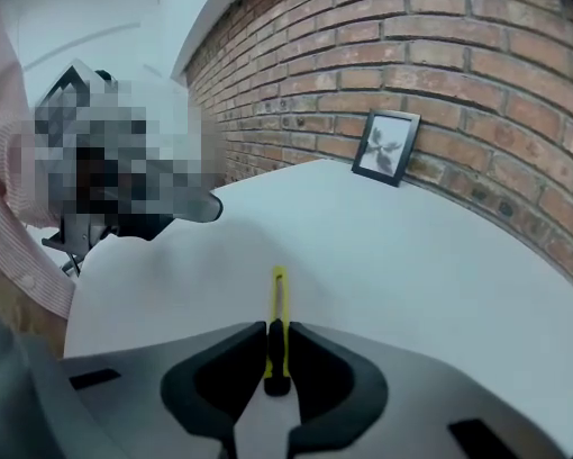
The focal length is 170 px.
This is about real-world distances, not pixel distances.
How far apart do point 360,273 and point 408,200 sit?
205 millimetres

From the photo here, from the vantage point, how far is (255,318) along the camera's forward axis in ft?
0.40

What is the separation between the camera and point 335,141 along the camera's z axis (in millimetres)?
437

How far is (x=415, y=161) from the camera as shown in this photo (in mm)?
297

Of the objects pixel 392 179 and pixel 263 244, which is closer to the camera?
pixel 263 244

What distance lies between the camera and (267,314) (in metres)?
0.13

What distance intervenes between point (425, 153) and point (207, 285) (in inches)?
17.04

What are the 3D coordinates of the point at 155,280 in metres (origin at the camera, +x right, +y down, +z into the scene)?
(-0.145, 0.055, 0.153)

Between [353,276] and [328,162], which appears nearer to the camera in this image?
[353,276]

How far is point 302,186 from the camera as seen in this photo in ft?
1.05

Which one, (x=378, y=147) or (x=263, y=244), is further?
(x=378, y=147)

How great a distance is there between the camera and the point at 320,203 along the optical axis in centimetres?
26.2

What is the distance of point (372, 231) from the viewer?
200mm

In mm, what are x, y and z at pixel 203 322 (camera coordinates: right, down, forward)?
(-68, 76, 118)

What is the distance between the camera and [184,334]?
0.356 feet

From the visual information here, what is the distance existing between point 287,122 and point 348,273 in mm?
572

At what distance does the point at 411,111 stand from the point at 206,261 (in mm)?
445

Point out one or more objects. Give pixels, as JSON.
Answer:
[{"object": "knife", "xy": [278, 295]}]
